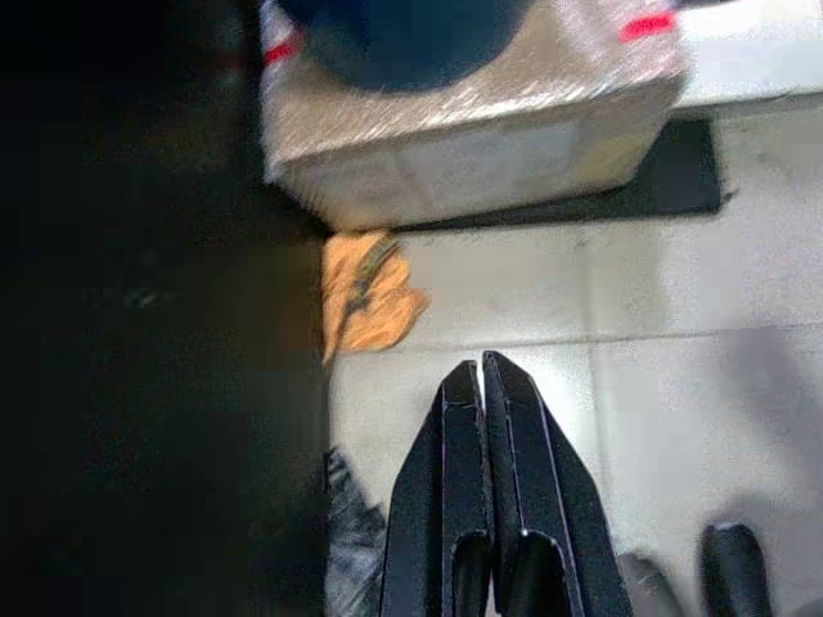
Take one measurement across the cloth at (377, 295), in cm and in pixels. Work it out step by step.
True span: about 14.6 cm
Endpoints: (324, 297), (425, 295)
Span in pixels = sqrt((425 - 324)^2 + (297 - 295)^2) = 101 px
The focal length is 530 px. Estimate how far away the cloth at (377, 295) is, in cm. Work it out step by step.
Distance from the camera = focal length * true span / span in pixels = 530 * 14.6 / 101 = 76.6 cm
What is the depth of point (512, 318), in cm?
75.2
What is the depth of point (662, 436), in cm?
68.7
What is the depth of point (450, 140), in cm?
54.5
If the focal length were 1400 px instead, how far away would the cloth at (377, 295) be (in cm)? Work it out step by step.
Distance from the camera = focal length * true span / span in pixels = 1400 * 14.6 / 101 = 202.4 cm
